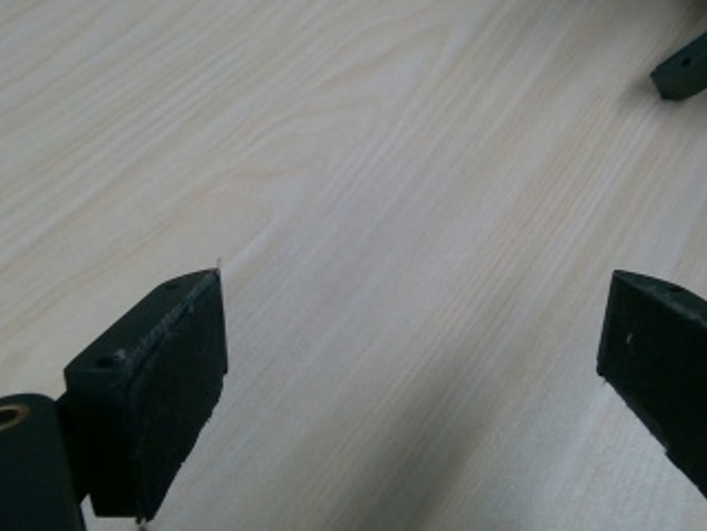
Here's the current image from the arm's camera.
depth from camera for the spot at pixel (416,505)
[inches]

The spot at pixel (416,505) sits about 5.2 inches away.

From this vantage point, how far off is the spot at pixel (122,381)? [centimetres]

About 6.4 centimetres from the camera.

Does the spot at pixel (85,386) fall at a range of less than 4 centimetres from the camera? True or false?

False

